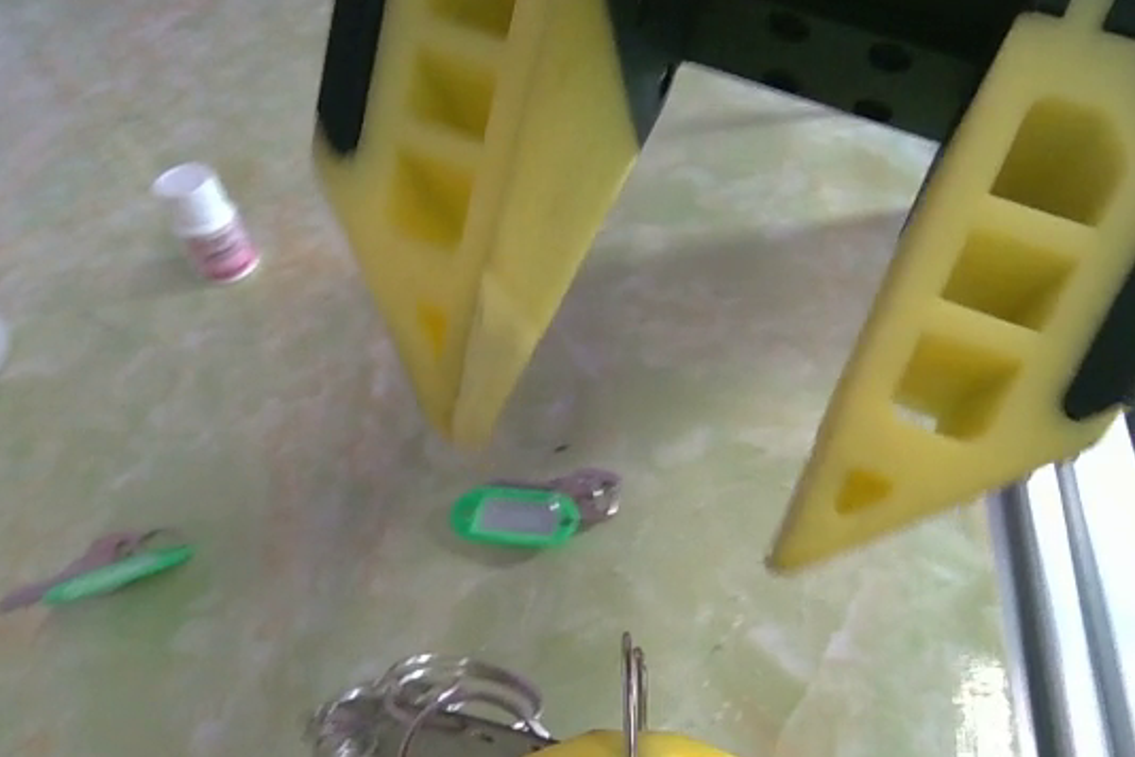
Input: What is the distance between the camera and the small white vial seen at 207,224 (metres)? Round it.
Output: The range from the camera to the small white vial seen at 207,224 is 0.38 metres.
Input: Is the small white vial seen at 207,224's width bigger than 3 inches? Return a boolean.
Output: False
